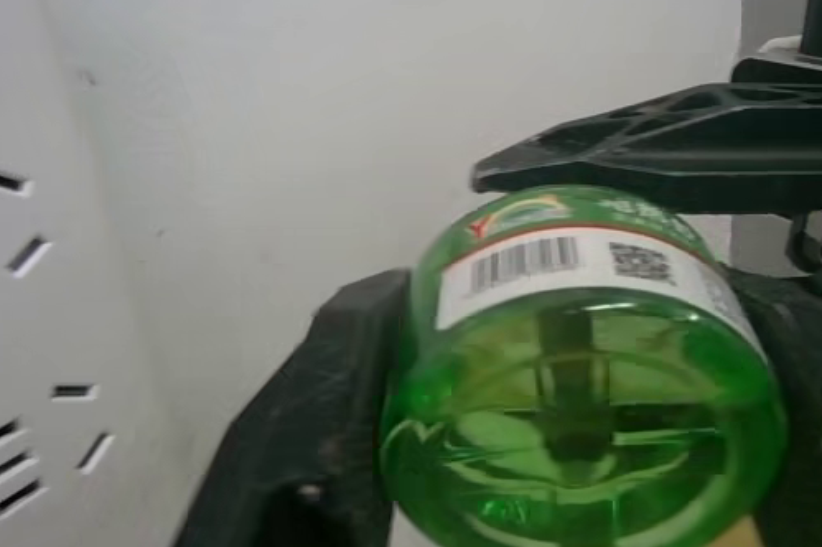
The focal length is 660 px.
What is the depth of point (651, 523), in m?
0.076
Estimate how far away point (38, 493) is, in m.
0.121
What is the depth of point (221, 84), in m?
0.179
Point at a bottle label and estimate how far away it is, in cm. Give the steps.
Location: (546, 257)
Edge pixels: (444, 270), (732, 291)
Size in the image = √((732 - 444)² + (291 - 270)²) = 289 px
True size ≈ 3.3 cm
Depth = focal length × true size / size in the image = 660 × 3.3 / 289 = 7.5 cm
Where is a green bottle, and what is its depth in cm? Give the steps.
Location: (582, 419)
Edge pixels: (411, 351), (784, 426)
Size in the image = √((784 - 411)² + (426 - 351)²) = 380 px
True size ≈ 4.0 cm
Depth = focal length × true size / size in the image = 660 × 4.0 / 380 = 6.9 cm
